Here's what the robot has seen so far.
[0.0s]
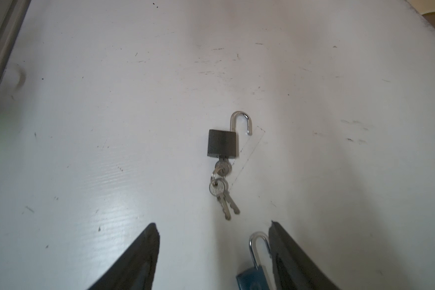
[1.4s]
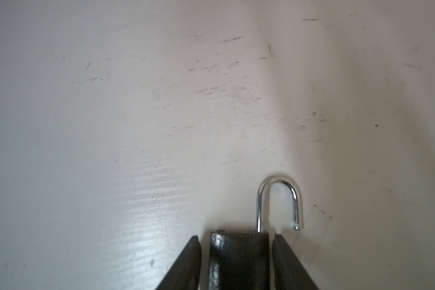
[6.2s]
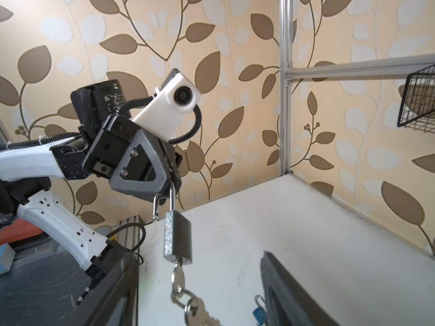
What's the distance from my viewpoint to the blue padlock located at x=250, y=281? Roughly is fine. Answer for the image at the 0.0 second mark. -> 6 inches
